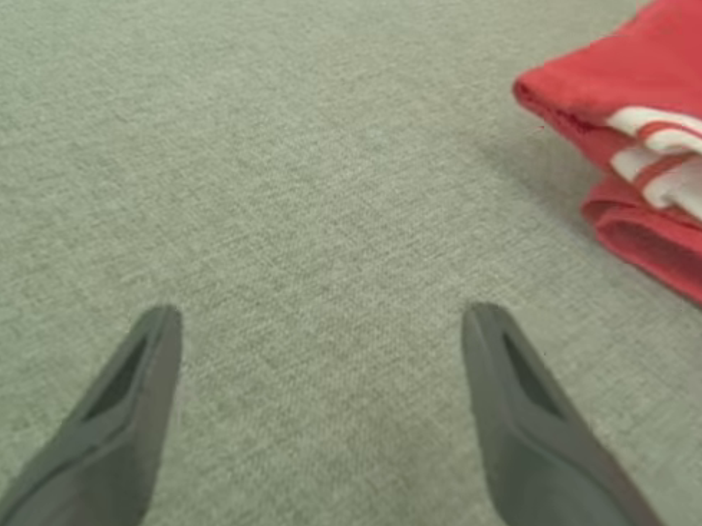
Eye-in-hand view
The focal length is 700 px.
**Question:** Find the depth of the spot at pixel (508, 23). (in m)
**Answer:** approximately 0.296 m

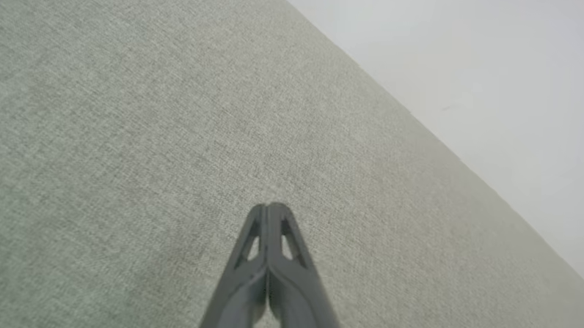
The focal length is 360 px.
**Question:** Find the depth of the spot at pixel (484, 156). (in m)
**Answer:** approximately 0.664 m

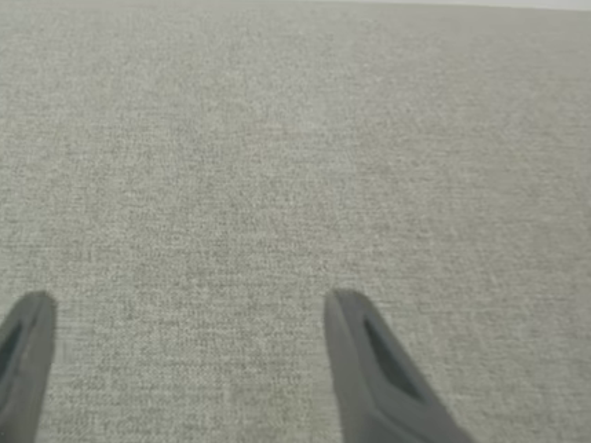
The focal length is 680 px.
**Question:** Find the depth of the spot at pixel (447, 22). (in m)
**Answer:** approximately 0.403 m

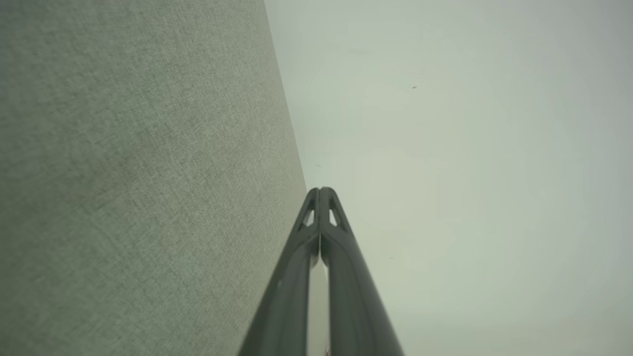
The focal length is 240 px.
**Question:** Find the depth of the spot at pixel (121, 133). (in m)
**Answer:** approximately 0.137 m

